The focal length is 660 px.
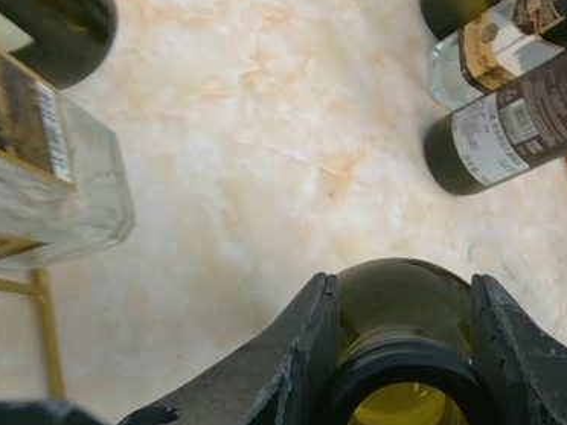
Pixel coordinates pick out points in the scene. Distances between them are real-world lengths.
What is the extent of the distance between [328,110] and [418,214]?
11.1 centimetres

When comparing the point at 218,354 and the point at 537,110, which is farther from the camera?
the point at 537,110

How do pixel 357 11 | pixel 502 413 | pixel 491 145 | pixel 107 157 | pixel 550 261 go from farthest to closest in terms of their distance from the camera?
pixel 550 261 → pixel 357 11 → pixel 491 145 → pixel 107 157 → pixel 502 413

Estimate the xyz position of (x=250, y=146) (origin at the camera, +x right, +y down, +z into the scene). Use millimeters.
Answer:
(-20, -43, 446)

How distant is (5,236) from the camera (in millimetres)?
268

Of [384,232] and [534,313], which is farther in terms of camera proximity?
[534,313]

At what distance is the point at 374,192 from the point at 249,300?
0.149m

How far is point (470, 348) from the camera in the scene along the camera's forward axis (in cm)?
11.4

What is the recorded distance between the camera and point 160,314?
37.2 centimetres

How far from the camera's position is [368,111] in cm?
53.0

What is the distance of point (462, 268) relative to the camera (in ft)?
1.768

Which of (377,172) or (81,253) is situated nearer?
(81,253)

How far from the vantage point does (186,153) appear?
0.416m

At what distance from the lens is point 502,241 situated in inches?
23.02

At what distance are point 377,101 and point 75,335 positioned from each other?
306 millimetres

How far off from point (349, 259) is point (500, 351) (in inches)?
14.54

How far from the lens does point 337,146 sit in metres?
0.496

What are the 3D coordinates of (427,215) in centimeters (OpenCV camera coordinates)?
(11.9, 0.2, 53.3)

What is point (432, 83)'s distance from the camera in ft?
1.951

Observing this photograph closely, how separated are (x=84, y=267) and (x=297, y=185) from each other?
0.157 m

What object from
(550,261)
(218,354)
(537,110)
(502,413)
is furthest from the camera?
(550,261)

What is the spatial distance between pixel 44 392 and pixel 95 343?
0.032 m

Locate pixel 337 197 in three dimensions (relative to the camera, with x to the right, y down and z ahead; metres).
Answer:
(0.041, -0.011, 0.479)
